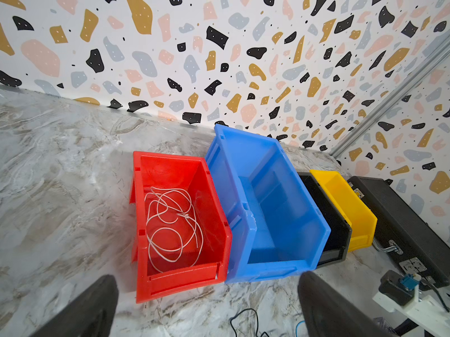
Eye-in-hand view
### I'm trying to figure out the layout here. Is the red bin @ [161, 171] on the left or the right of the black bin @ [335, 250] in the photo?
left

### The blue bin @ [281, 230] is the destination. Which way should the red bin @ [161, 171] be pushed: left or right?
right

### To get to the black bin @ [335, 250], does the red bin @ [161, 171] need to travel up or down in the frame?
down

